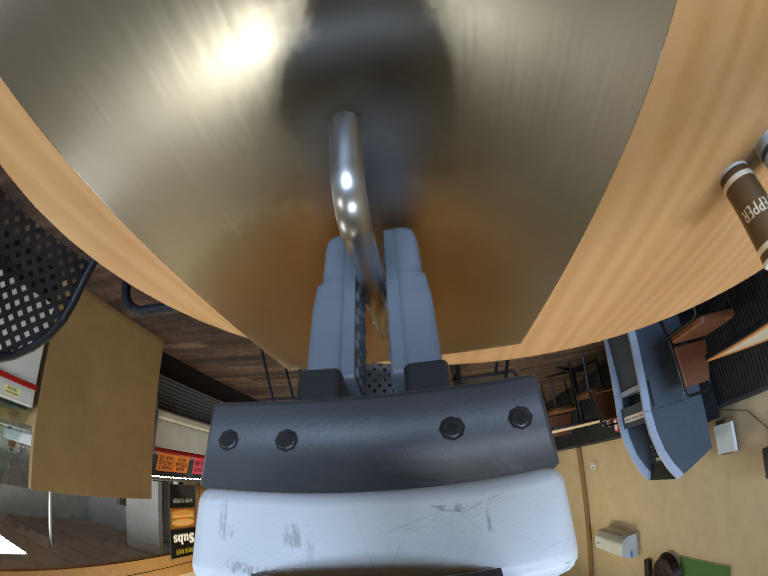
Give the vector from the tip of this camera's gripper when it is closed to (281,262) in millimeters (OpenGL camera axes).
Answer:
(-37, -3, -14)

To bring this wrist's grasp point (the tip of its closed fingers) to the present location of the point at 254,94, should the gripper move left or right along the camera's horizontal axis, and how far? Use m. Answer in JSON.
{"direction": "left", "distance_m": 0.028}

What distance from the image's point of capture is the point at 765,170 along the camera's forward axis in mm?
222

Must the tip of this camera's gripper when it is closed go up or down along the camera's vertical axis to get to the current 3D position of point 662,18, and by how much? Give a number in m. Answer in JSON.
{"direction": "up", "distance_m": 0.054}

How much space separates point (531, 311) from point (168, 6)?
0.22 meters

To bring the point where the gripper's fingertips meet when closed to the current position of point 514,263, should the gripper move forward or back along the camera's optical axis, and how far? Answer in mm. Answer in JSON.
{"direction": "forward", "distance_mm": 28}

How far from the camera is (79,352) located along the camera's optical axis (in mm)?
1606

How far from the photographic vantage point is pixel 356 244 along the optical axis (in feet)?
0.28

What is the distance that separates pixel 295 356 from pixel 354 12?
0.708 feet

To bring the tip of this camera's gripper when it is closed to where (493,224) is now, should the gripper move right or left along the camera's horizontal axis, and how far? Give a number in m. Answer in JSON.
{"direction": "right", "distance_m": 0.044}

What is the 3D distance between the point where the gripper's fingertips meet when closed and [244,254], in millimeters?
51

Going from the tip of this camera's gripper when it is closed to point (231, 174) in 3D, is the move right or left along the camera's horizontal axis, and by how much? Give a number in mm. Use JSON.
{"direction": "left", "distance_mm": 41}

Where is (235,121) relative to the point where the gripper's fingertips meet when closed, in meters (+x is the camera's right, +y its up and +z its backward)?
(-0.035, 0.029, 0.046)

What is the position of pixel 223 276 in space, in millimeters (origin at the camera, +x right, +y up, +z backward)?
(-69, 5, -148)

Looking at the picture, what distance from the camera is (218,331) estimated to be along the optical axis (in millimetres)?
2366

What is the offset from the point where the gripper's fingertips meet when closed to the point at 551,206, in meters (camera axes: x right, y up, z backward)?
(0.065, 0.016, 0.006)

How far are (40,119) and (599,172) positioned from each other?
0.18 m

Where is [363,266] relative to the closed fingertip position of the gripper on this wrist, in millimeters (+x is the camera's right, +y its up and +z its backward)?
(-2, -8, 35)

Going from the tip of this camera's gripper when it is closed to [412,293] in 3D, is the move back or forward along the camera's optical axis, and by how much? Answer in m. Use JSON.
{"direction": "back", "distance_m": 0.029}

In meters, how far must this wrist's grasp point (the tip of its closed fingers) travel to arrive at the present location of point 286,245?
0.03
